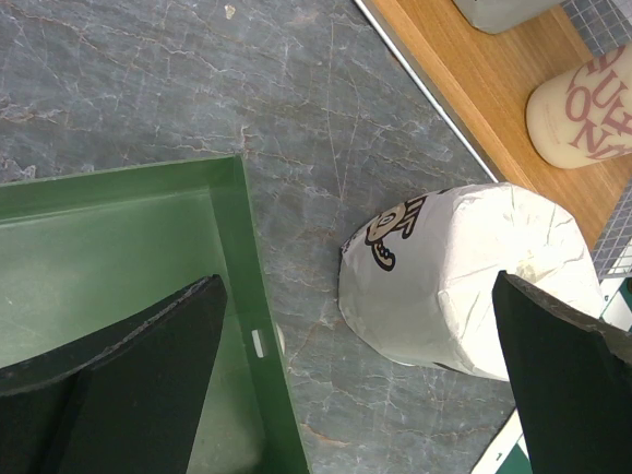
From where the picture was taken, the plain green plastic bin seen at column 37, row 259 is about 22 cm away.
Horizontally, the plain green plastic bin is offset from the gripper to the left.
